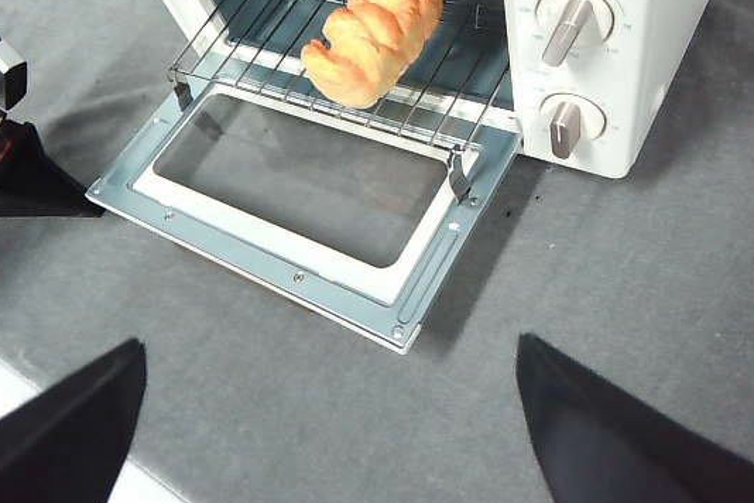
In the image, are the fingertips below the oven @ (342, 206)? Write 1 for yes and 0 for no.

1.

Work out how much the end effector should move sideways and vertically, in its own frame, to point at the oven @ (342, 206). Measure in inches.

You'd move 0.3in right and 4.0in down.

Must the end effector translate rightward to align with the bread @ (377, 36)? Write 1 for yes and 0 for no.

1

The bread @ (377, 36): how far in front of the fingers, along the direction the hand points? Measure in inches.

Estimated 12.0in.

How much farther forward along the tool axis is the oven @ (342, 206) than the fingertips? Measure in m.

Still 0.338m.

